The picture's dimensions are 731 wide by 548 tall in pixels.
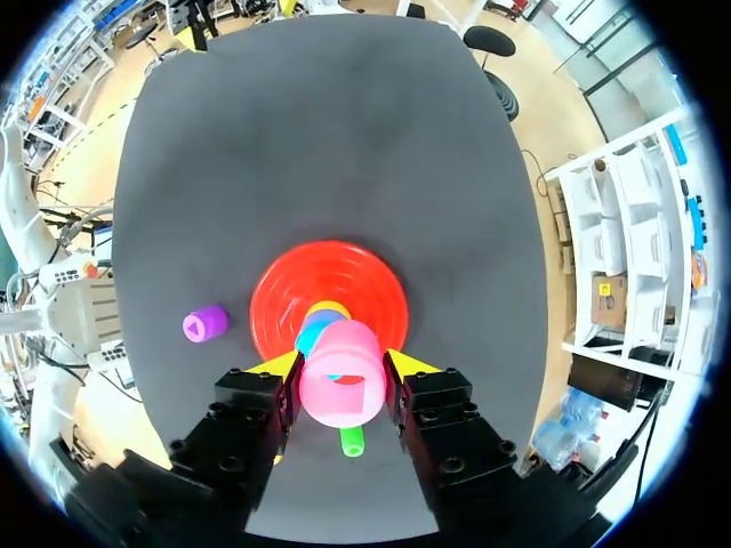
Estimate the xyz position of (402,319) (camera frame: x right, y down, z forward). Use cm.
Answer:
(5.2, 5.4, 24.2)

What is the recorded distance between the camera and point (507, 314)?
0.889 ft

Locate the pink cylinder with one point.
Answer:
(340,386)

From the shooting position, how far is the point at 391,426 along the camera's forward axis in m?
0.262

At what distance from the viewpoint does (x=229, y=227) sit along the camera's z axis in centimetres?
25.9

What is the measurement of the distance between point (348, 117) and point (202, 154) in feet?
0.669

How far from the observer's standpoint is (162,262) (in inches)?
9.94

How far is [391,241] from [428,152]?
0.421ft

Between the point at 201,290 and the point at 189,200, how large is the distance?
12.0 cm

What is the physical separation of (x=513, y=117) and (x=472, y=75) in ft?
2.394

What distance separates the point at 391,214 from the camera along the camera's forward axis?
0.267m

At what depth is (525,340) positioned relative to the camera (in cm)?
27.2

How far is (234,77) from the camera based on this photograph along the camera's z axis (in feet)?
0.859

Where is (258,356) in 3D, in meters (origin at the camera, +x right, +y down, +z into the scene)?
(-0.110, 0.106, 0.256)

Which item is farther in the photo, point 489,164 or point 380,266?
point 489,164

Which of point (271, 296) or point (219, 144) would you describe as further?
point (219, 144)

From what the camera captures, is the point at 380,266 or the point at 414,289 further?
the point at 414,289

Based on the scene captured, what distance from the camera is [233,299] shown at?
0.257 meters
